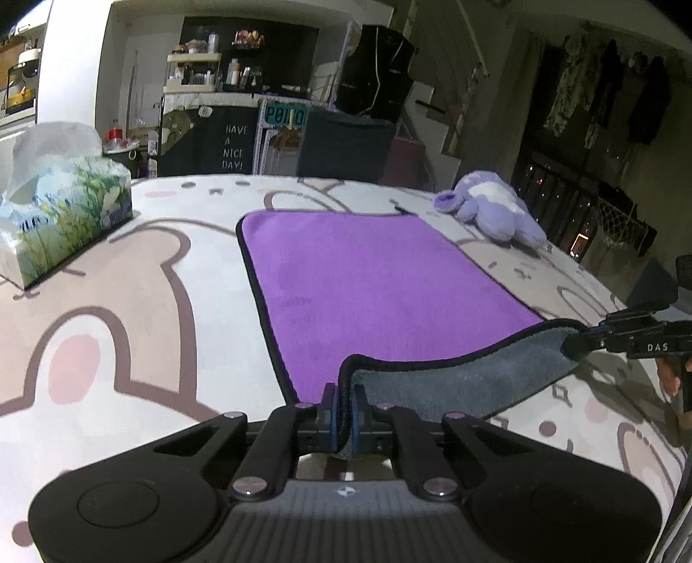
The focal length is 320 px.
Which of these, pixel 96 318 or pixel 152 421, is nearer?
pixel 152 421

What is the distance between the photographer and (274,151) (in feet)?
5.924

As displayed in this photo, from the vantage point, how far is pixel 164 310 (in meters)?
0.225

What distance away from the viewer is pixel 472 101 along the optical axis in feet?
6.571

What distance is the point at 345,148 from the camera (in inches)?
44.70

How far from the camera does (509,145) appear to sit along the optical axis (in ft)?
8.260

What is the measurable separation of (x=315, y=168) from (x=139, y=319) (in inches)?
42.75

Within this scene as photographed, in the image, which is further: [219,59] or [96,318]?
[219,59]

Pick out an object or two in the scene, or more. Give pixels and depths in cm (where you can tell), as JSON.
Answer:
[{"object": "tissue box", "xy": [61, 217]}, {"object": "purple towel", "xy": [372, 282], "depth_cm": 31.2}, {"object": "purple plush toy", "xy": [489, 212], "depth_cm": 51.1}]

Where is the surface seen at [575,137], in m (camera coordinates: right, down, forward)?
(1.770, -1.375, 1.720)

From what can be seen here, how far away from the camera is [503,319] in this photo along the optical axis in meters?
0.321

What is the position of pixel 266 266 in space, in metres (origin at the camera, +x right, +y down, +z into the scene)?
(-0.074, -0.047, 0.294)

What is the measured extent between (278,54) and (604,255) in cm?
266.2

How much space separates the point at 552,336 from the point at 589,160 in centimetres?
288.8

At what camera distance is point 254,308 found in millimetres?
251

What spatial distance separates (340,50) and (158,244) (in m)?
2.001

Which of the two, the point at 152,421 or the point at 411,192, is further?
the point at 411,192

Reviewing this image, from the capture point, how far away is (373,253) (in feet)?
1.179
